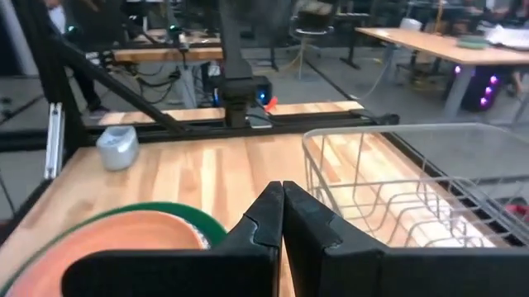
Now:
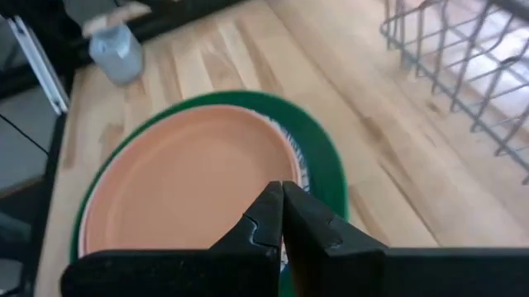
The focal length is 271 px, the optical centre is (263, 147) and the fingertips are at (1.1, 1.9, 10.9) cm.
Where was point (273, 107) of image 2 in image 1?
[208, 226]
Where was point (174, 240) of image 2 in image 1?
out of view
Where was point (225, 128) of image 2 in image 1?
[163, 232]
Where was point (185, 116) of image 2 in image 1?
[140, 215]
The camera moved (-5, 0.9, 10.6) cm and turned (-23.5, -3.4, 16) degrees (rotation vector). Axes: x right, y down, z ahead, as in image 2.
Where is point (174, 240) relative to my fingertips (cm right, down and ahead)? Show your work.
Match in image 1: out of view, so can't triangulate
Depth: about 23.8 cm
Right of the camera: about -7.9 cm
Down from the camera: about 8.3 cm
Offset = (right, down, depth) - fingertips = (-7.9, 8.3, 23.8) - (1.1, 1.9, 10.9) = (-9.0, 6.4, 12.9) cm
Between the fingers? no
